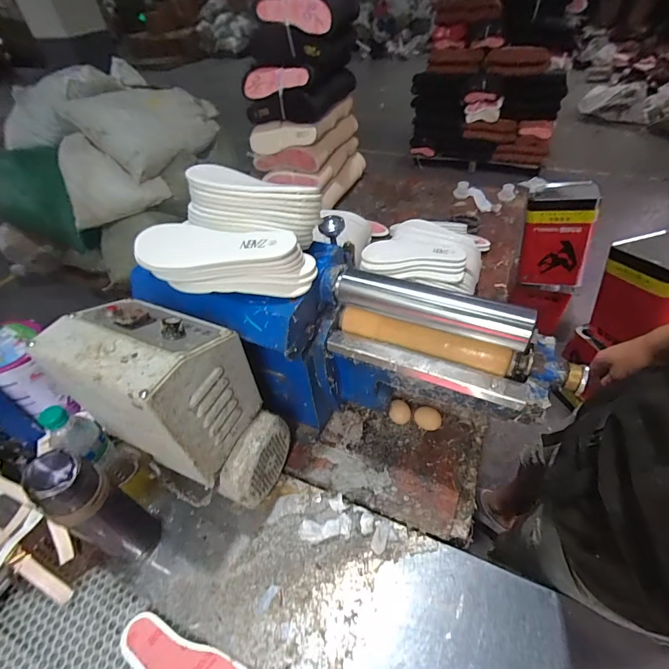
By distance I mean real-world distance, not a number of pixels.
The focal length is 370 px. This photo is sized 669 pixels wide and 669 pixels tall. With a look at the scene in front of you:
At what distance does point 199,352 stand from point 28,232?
2584 mm

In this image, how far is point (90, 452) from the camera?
1.839 feet

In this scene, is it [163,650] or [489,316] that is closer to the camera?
[489,316]

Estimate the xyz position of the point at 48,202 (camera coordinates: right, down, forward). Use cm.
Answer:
(-149.2, -69.0, 192.6)

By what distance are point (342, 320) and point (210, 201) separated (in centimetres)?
25.1

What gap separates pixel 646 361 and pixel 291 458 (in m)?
0.58

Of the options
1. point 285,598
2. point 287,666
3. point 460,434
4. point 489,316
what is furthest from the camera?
point 460,434

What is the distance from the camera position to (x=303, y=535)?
1.958ft

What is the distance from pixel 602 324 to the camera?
1347mm

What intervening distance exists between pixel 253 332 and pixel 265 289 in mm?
60

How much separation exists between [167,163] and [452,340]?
215.6cm

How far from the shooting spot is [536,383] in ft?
1.53

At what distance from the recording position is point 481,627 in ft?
1.68

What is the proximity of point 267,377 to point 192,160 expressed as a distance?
208.6cm

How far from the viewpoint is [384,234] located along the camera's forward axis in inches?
45.90

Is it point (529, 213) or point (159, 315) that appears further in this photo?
point (529, 213)

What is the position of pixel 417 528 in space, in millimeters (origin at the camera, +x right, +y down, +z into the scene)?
(133, 311, 594)

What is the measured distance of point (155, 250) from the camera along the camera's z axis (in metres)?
0.46

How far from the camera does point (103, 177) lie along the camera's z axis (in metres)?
1.90

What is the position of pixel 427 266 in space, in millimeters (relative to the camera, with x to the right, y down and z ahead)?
(201, -146, 797)

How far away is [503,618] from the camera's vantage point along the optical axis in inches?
20.33

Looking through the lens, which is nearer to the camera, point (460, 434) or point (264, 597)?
point (264, 597)

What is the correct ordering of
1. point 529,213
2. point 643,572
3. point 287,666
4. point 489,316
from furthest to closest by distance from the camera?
1. point 529,213
2. point 287,666
3. point 489,316
4. point 643,572
